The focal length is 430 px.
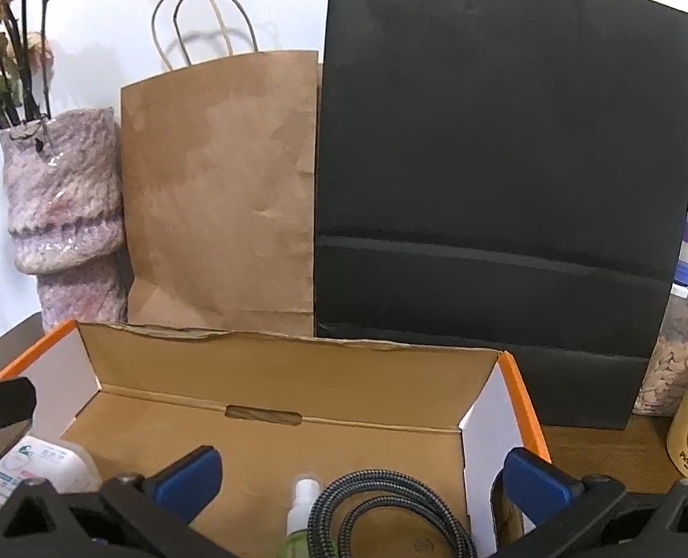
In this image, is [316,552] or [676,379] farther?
[676,379]

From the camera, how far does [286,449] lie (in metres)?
0.274

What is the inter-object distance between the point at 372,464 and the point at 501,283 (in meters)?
0.147

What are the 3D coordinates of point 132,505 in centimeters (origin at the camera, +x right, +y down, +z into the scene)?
(-4.3, 4.3, 6.9)

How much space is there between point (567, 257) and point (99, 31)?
1.709 feet

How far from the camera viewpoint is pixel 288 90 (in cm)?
32.2

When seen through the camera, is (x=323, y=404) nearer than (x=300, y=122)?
Yes

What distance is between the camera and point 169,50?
37.7 cm

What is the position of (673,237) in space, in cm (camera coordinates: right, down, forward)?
(22.1, -3.8, 23.2)

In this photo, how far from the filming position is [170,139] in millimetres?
353

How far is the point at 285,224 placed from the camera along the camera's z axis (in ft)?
1.127

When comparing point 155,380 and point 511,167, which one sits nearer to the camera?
point 511,167

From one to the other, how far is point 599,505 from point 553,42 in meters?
0.263

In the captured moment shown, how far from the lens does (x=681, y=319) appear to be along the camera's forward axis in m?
0.256

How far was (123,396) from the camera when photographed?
32.0cm

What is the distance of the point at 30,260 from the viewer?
13.27 inches

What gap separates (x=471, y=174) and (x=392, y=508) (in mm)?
210
